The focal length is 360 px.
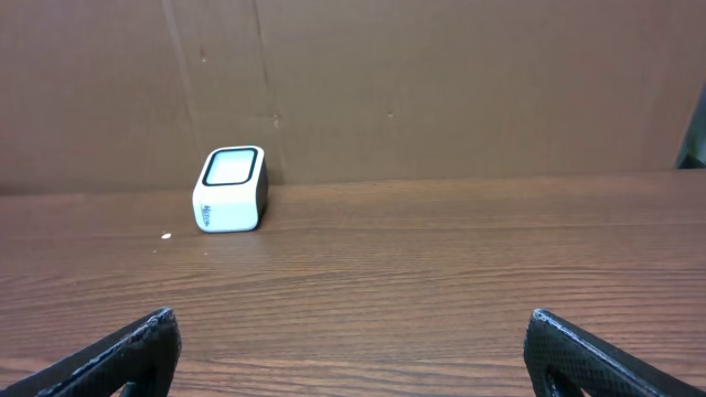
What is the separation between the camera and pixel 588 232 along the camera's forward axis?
450 mm

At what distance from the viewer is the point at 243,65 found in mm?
573

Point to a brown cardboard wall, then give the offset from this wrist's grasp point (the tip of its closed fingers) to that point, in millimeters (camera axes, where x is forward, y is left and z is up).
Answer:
(441, 88), offset (476, -147, 208)

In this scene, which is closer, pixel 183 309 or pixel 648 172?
pixel 183 309

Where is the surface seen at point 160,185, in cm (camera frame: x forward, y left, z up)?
(68.3, 36.3, 2.1)

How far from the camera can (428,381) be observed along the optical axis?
0.28m

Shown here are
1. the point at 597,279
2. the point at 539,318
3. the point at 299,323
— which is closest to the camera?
the point at 539,318

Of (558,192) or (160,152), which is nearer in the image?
(558,192)

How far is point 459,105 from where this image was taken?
22.84 inches

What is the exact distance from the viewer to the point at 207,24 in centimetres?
54.9

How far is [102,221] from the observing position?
0.57 metres

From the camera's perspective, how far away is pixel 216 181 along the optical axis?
50.9cm

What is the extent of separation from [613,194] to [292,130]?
51.5cm

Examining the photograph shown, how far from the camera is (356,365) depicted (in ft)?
0.97

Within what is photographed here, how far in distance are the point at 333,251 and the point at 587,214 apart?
353mm

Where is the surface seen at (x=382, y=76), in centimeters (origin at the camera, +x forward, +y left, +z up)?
(56.8, -5.1, 19.1)

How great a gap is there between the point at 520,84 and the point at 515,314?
1.254ft

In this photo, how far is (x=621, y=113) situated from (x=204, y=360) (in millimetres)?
679
